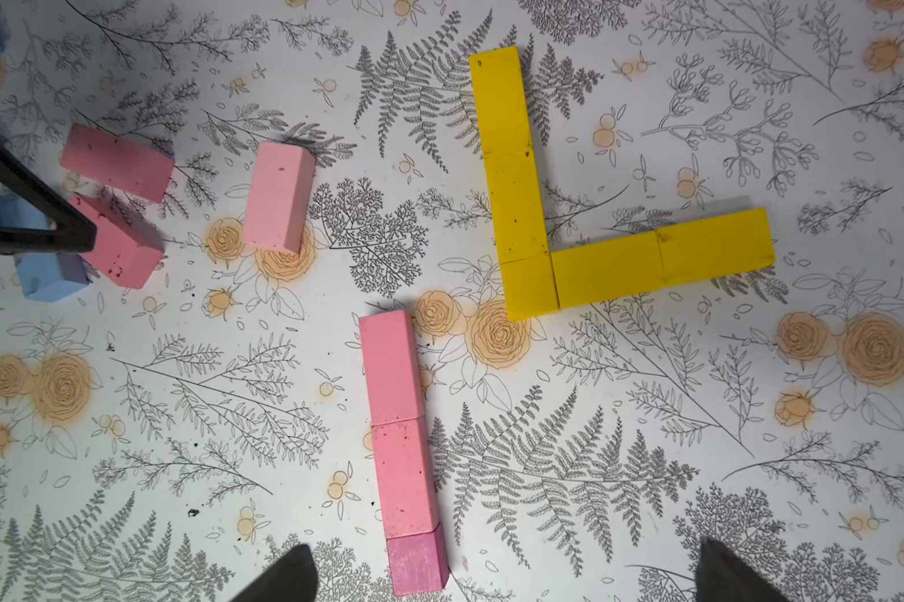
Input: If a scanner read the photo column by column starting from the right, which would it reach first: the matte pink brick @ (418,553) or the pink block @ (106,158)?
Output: the matte pink brick
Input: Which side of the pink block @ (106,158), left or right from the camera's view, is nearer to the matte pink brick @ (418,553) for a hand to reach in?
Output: right
